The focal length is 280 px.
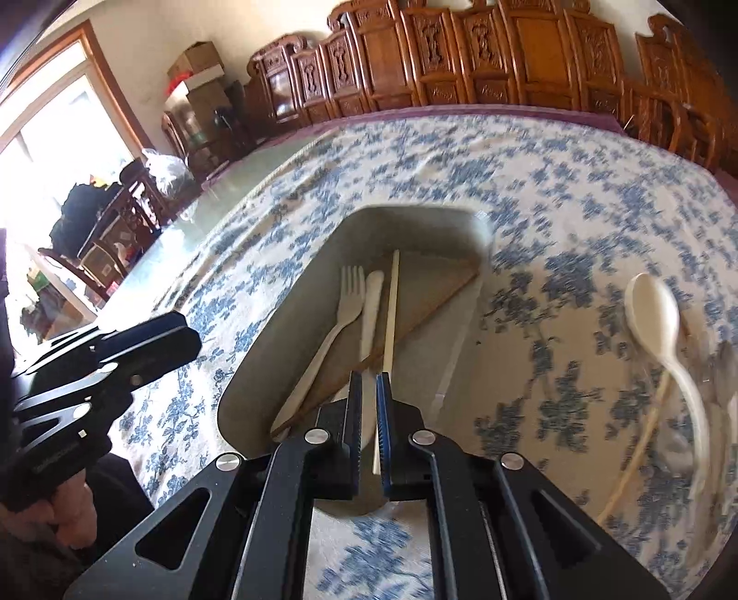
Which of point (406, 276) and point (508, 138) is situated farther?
point (508, 138)

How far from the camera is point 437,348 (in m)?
0.193

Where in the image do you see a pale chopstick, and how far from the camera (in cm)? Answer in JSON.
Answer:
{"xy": [391, 305], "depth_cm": 21.6}

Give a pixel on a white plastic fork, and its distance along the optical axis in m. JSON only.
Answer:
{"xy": [343, 314], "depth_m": 0.232}

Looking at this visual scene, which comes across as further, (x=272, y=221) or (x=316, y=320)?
(x=272, y=221)

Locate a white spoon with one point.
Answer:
(655,314)

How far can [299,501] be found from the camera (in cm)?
5.6

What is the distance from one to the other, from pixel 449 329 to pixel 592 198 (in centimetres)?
24.9

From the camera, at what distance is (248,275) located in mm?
327

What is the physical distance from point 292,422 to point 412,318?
4.59 inches

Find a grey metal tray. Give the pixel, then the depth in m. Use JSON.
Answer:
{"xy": [277, 322], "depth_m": 0.187}

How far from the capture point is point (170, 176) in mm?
1373

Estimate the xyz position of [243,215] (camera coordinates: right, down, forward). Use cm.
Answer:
(-22.6, -17.5, 46.3)

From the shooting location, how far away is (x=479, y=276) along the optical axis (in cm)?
21.6

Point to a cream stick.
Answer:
(640,447)

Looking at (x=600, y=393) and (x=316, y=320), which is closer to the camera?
(x=600, y=393)

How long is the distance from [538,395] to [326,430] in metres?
0.137

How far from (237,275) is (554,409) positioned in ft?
1.185

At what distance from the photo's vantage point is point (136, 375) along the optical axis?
0.091 meters

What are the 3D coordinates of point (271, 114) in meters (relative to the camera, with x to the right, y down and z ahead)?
(-0.618, -1.268, 1.435)

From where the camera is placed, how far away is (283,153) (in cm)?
66.0

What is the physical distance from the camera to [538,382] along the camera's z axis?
15.4 cm

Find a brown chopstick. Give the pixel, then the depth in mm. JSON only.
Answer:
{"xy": [426, 316], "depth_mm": 211}
